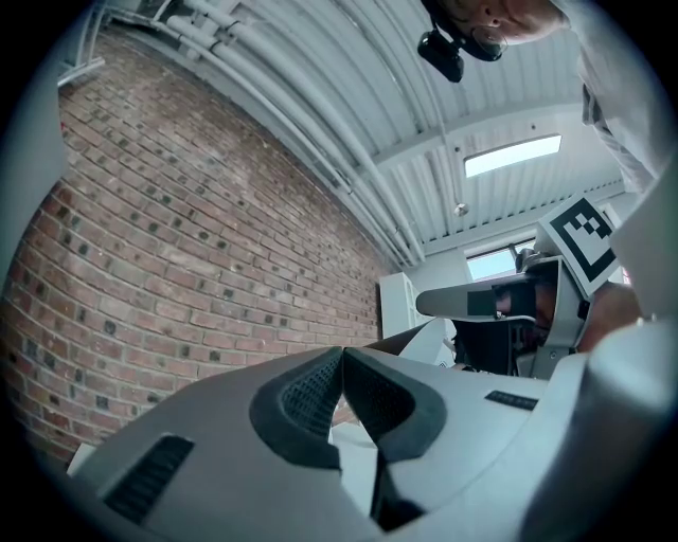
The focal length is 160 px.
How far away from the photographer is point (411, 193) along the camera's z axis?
6.038 ft

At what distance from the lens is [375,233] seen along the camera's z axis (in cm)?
198.7

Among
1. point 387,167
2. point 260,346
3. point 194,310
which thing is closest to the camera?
point 194,310

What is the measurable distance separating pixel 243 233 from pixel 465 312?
0.778 meters

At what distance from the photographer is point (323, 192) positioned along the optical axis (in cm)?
131.7

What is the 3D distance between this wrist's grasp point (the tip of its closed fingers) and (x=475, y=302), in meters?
0.100

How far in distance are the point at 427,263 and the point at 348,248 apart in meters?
2.009

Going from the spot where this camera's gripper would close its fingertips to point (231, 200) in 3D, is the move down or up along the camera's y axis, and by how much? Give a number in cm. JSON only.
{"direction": "up", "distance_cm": 36.6}

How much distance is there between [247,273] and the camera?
0.620 meters

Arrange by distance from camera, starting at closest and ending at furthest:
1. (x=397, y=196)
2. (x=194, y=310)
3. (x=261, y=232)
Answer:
(x=194, y=310) → (x=261, y=232) → (x=397, y=196)

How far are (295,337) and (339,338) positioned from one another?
0.359 meters

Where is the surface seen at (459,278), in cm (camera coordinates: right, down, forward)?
(197.3, 16.4, 229.7)

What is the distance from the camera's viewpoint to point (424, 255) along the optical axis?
2725mm

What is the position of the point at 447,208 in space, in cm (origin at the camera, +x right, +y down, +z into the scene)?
(158.5, -90.5, 202.2)

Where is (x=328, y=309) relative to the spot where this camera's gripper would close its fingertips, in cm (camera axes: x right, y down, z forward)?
(-7.9, 20.4, 88.0)

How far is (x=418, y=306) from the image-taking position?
147 millimetres

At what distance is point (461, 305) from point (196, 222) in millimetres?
769

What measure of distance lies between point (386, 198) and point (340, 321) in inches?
49.17

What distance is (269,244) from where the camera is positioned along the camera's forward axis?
2.457 feet

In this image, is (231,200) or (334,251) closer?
(231,200)

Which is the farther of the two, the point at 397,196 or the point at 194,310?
the point at 397,196

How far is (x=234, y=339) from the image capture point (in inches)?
19.99

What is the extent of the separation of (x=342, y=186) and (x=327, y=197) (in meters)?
0.189

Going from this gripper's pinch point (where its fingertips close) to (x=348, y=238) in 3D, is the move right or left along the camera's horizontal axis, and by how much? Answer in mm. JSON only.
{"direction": "right", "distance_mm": 63}

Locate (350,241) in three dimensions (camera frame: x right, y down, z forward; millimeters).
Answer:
(91, -253, 1466)

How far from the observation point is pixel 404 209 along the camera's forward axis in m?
2.086

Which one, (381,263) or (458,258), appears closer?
(381,263)
